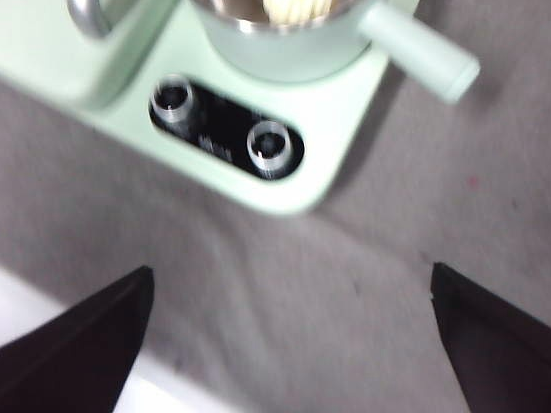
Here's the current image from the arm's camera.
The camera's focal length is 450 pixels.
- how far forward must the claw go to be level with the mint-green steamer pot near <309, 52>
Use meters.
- 0.214 meters from the fingertips.
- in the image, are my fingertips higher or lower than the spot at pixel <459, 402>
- In the image, the fingertips appear higher than the spot at pixel <459, 402>.
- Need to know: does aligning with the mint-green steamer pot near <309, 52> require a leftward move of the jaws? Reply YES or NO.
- NO.
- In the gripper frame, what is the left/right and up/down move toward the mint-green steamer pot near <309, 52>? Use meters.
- Move 0.012 meters right and 0.036 meters up.
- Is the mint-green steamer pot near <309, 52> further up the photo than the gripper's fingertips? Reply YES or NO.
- YES.
